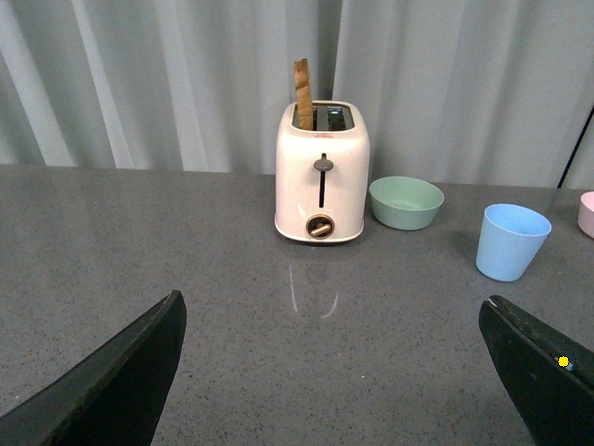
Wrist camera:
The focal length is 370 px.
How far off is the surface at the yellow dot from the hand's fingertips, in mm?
53 mm
